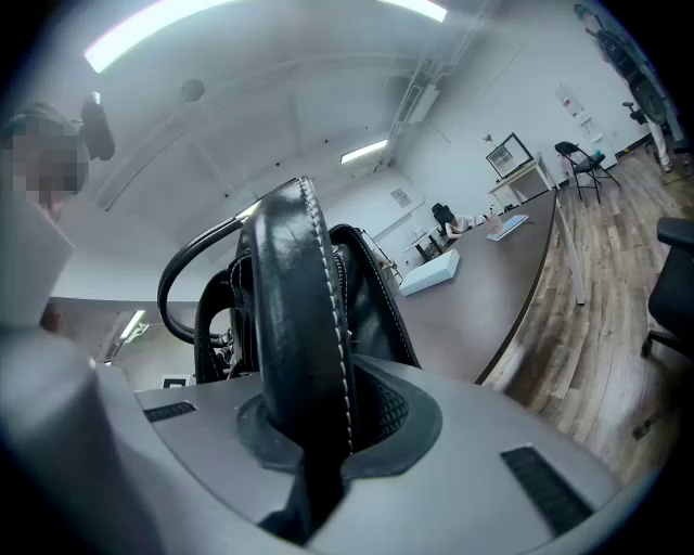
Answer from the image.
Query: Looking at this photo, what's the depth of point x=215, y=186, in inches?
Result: approximately 79.9 inches
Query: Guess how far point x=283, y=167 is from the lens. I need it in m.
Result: approximately 2.655 meters
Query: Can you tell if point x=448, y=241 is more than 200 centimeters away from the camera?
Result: yes
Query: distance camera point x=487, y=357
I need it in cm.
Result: approximately 24.3 centimeters
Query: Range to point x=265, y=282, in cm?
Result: approximately 8.8 centimeters
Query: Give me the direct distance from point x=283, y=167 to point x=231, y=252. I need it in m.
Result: approximately 2.199 meters
